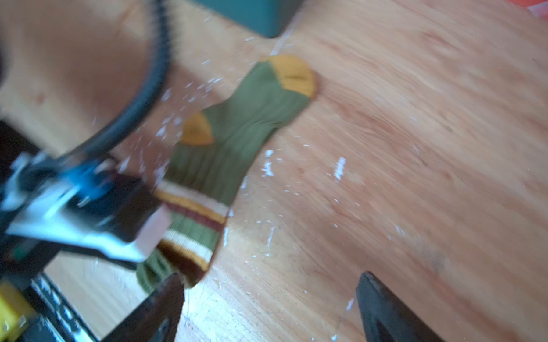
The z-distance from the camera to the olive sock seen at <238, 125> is 0.261 m.
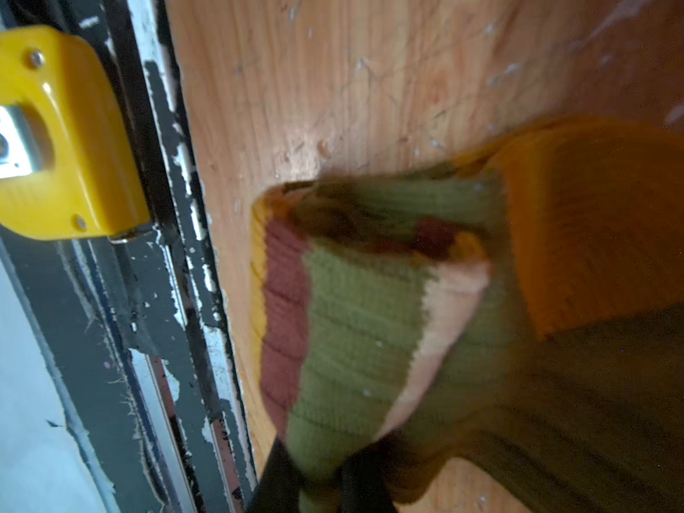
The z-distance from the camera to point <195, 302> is 0.117 m.
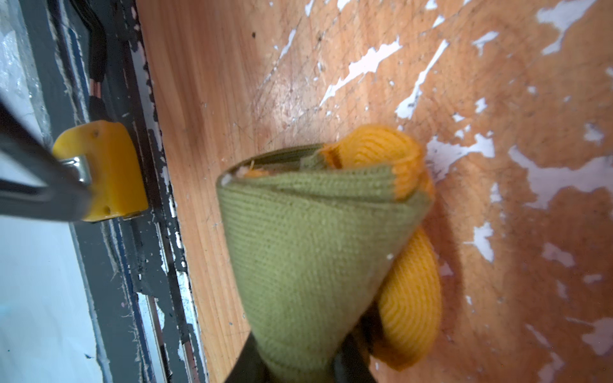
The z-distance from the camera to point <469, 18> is 0.077 m.
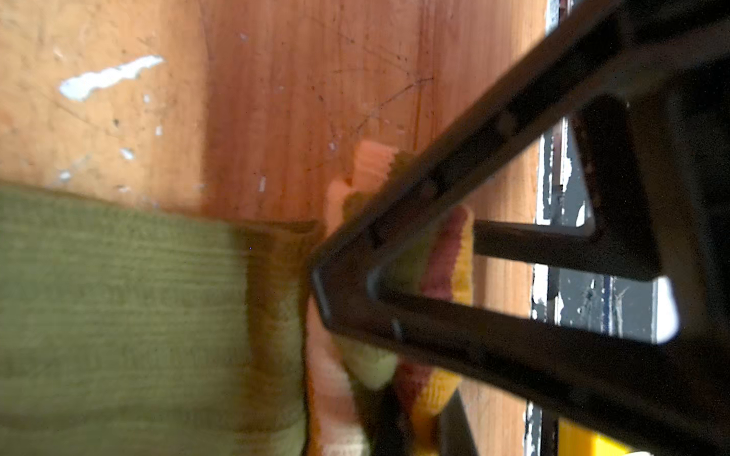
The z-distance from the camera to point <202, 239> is 0.088 m.
